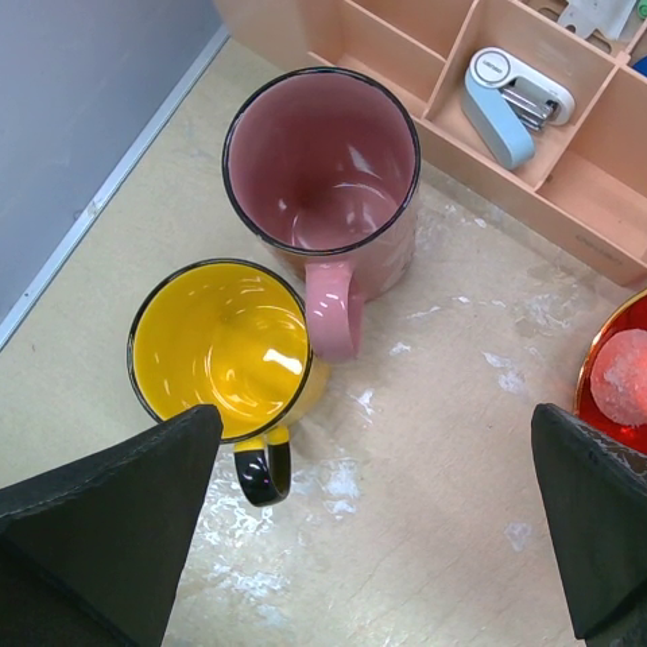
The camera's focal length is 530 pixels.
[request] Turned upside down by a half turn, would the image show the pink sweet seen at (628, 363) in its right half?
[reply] No.
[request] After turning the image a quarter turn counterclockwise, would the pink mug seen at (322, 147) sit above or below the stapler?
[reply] Below.
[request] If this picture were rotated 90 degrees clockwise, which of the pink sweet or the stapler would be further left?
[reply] The pink sweet.
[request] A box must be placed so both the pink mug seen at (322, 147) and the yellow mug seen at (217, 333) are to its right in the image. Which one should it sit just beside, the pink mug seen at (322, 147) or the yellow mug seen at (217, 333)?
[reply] The yellow mug.
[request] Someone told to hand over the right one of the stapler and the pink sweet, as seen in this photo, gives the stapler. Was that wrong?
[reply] Yes.
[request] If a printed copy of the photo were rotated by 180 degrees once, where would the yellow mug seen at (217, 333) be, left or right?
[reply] Right.
